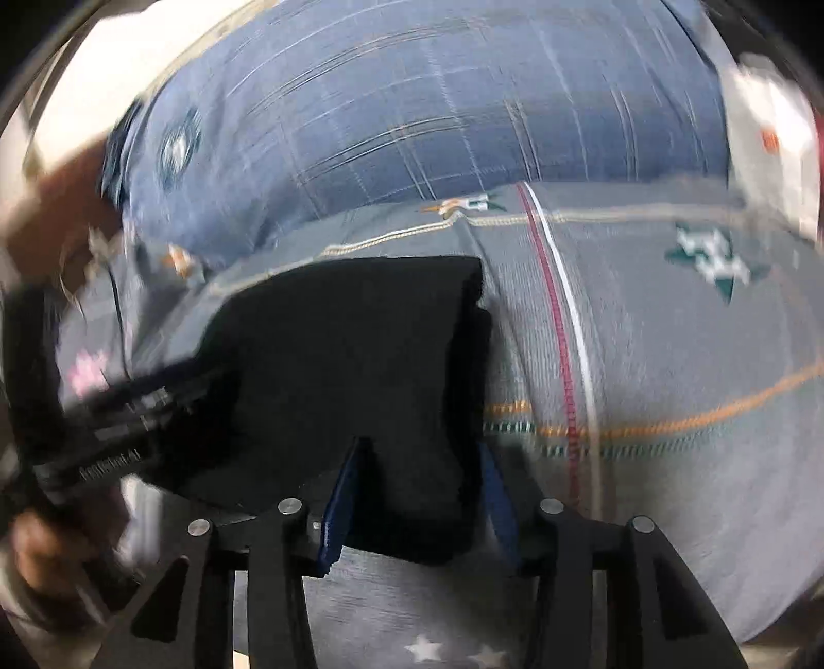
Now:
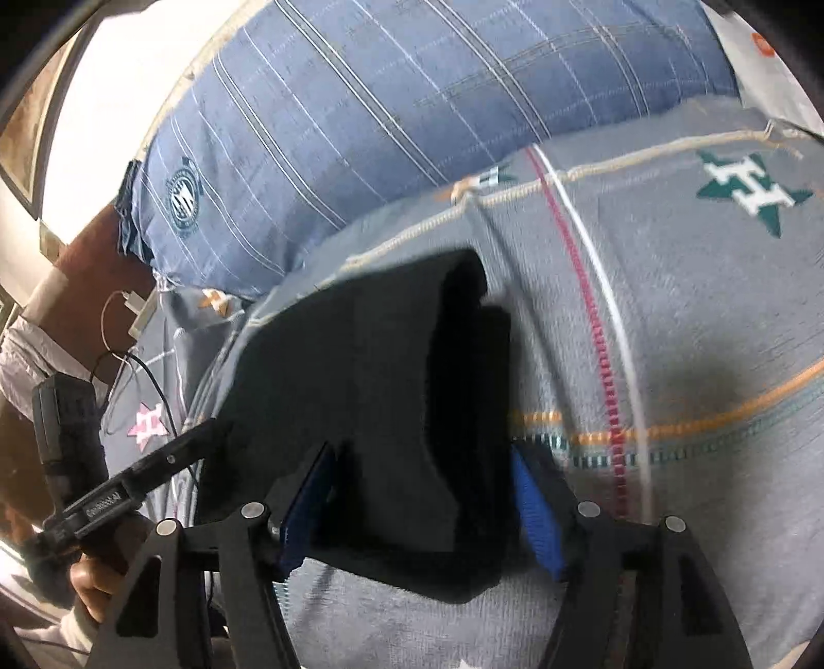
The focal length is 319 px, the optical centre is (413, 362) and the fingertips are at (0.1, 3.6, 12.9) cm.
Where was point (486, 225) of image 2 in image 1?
[475, 243]
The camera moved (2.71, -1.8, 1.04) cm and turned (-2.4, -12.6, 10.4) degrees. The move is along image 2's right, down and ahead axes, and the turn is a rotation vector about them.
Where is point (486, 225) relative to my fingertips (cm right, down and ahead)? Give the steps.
In image 1: (475, 243)
Lens distortion: too large to triangulate
Depth ≈ 22.2 cm
Right of the camera ≈ 5.6 cm
Down from the camera ≈ -10.4 cm
Offset = (right, down, depth) − fingertips = (5.6, -10.4, 22.2) − (0.1, 3.6, 12.9) = (5.5, -14.0, 9.3) cm
Between the fingers? no
